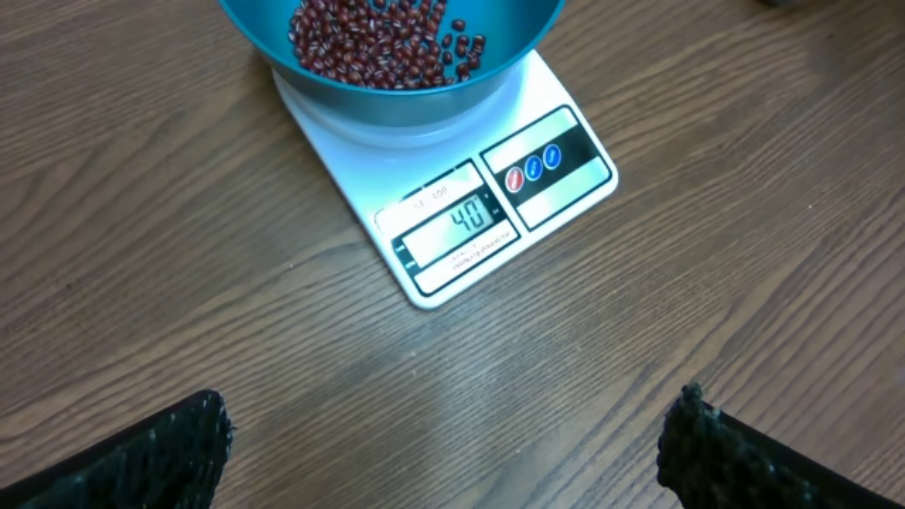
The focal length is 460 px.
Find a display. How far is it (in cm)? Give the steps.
Location: (463, 219)
Opposite edges: (412, 252), (485, 207)
Size in pixels = sqrt((485 - 412)**2 + (252 - 207)**2) = 86 px
Actual size ~ 5.0 cm
Depth = focal length * actual size / size in pixels = 460 * 5.0 / 86 = 26.7 cm
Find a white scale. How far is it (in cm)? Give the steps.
Location: (463, 185)
Opposite edges: (345, 197), (549, 68)
Size in pixels = sqrt((549 - 345)**2 + (197 - 68)**2) = 241 px
Actual size ~ 15.1 cm
Depth = focal length * actual size / size in pixels = 460 * 15.1 / 241 = 28.8 cm
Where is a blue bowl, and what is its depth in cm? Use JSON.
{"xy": [514, 21], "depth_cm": 25.7}
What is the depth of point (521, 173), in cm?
27.5
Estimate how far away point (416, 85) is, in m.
0.250
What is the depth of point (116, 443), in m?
0.069
